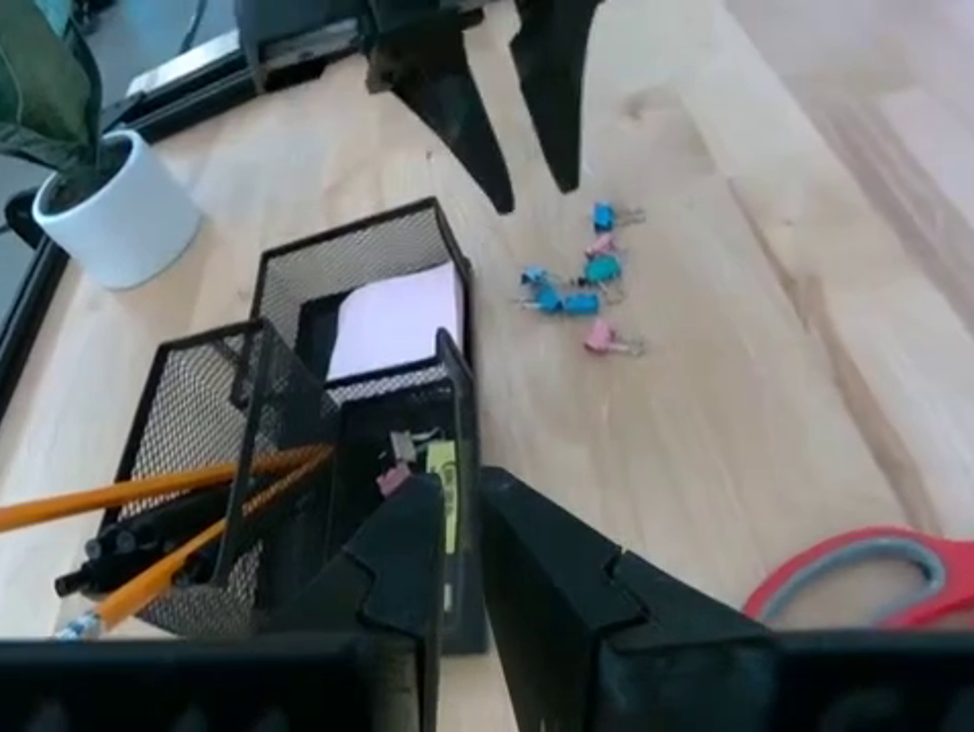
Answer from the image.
Operator: How far must you still advance to be level with the scissor handle at <869, 543>, in inches? Digits only.
Robot: 3.2
Operator: Seen from my wrist camera, is the scissor handle at <869, 543> above or below my line, and how far, in inches? Digits only. Positive means down.
Robot: 2.6
Operator: Lateral shift needed to align the end effector with the scissor handle at <869, 543>, in inches? Digits only. Use signs: + is right.
Robot: 5.6
